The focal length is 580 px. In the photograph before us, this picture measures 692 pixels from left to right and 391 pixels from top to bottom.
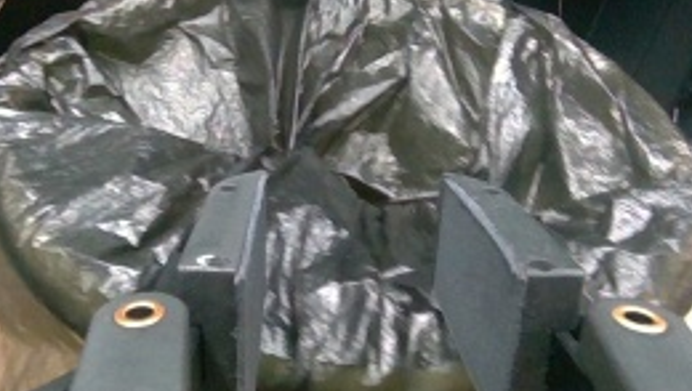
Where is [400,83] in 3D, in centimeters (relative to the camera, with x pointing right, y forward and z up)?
(2.2, 23.8, 4.6)

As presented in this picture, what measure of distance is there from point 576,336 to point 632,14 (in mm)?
1690

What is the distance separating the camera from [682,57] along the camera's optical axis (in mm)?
1521

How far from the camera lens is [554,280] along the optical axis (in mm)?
74

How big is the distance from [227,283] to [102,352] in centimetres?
1.7

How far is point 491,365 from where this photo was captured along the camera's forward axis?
8.4 centimetres

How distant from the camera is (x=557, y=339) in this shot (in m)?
0.075

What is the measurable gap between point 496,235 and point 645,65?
171.7 centimetres

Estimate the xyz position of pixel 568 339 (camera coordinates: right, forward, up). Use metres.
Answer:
(0.027, 0.075, -0.018)

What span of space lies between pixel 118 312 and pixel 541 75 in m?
0.201

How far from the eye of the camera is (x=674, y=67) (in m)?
1.545

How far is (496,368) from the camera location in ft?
0.272

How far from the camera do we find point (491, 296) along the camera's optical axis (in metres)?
0.084

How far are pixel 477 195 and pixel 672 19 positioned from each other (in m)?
1.654

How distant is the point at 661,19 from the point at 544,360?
1.677 meters

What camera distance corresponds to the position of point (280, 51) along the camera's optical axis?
0.764 feet

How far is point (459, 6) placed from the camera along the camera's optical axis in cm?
25.4

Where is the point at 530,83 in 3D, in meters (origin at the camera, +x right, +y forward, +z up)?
(0.071, 0.229, 0.043)
